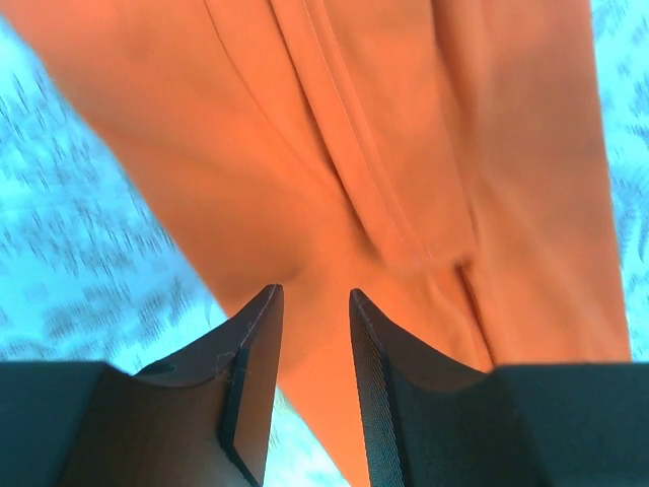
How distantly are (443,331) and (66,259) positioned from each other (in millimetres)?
186

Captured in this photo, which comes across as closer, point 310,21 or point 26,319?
point 310,21

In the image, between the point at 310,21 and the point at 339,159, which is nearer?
the point at 310,21

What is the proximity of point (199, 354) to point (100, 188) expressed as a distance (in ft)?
0.321

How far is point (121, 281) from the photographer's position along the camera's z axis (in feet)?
0.536

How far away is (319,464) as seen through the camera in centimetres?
23.8

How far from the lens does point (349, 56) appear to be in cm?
14.2

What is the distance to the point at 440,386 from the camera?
4.0 cm

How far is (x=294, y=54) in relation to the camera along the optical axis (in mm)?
141

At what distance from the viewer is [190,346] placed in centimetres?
8.9

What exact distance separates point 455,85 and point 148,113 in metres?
0.123

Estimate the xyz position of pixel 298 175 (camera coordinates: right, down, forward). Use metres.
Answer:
(-0.007, -0.030, 0.166)

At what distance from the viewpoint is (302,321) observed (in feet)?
0.630

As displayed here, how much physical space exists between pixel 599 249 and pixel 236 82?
0.235 meters

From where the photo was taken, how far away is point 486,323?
228mm

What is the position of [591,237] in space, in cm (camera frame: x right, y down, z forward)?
(16.6, -0.6, 23.7)

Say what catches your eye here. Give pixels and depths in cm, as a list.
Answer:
- shirt (406, 152): 16.1 cm

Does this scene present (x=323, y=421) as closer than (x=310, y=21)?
No
